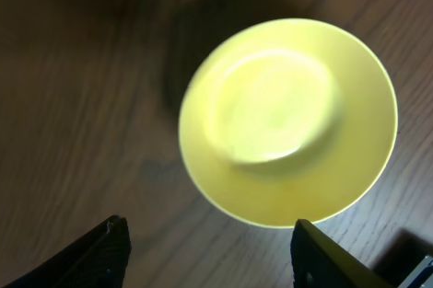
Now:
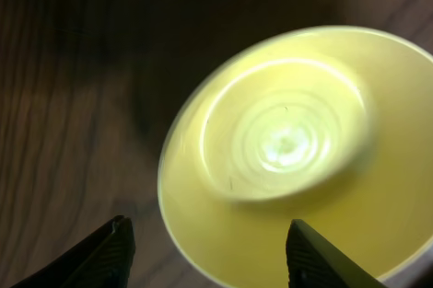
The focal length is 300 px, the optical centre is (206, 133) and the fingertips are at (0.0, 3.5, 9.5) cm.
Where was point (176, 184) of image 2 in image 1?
[192, 148]
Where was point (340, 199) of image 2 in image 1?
[319, 161]
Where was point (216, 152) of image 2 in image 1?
[223, 124]
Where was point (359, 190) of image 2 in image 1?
[332, 153]
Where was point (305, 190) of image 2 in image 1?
[293, 155]
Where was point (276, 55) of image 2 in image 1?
[265, 46]
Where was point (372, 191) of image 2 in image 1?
[341, 153]
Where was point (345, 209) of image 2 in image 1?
[322, 168]
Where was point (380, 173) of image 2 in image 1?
[346, 138]
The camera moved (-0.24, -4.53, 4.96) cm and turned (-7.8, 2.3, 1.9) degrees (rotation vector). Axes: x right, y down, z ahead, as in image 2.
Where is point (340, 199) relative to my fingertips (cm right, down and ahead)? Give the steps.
Match in image 1: (319, 161)
Lens distortion: small
Corrected for the turn = (319, 161) rotated by (7.8, -2.3, -1.9) degrees = (305, 116)
Shift in y = 116 - 199 = -83 px
Pixels from centre = 116 - 133 = -17 px
Depth = (focal length * move down - pixels from centre * move ahead) / shift = (300 * (-4.53) - (-17) * 4.96) / (-83) = (-1359 - (-84.32)) / (-83) = -1274.68 / (-83) = 15.4 cm
Right of the camera = (x - centre x) * depth / focal length = (340 - 206) * 15.4 / 300 = 6.9 cm
Down from the camera = (y - centre y) * depth / focal length = (199 - 133) * 15.4 / 300 = 3.4 cm
Offset = (right, down, depth) - fingertips = (6.9, 3.4, 15.4) - (0.0, 3.5, 9.5) = (6.9, -0.1, 5.9) cm
Would the fingertips close on that exact spot? no
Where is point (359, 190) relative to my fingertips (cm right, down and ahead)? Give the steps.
Match in image 1: (332, 153)
Lens distortion: small
Corrected for the turn = (332, 153) rotated by (7.8, -2.3, -1.9) degrees = (318, 108)
Shift in y = 108 - 190 = -82 px
Pixels from centre = 108 - 133 = -25 px
Depth = (focal length * move down - pixels from centre * move ahead) / shift = (300 * (-4.53) - (-25) * 4.96) / (-82) = (-1359 - (-124)) / (-82) = -1235 / (-82) = 15.1 cm
Right of the camera = (x - centre x) * depth / focal length = (359 - 206) * 15.1 / 300 = 7.7 cm
Down from the camera = (y - centre y) * depth / focal length = (190 - 133) * 15.1 / 300 = 2.9 cm
Offset = (right, down, depth) - fingertips = (7.7, 2.9, 15.1) - (0.0, 3.5, 9.5) = (7.7, -0.6, 5.6) cm
Would the fingertips close on that exact spot? no
